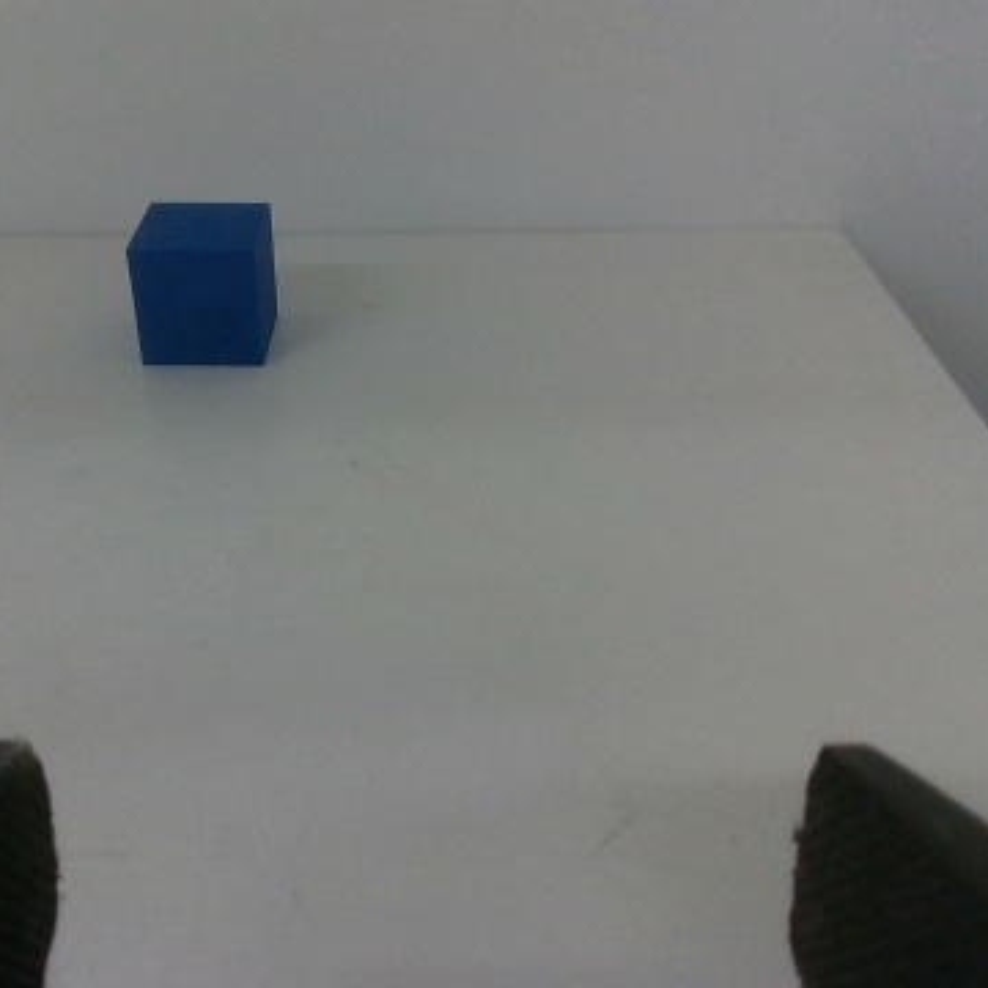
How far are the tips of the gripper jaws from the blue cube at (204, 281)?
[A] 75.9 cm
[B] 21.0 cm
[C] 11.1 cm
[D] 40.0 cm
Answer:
D
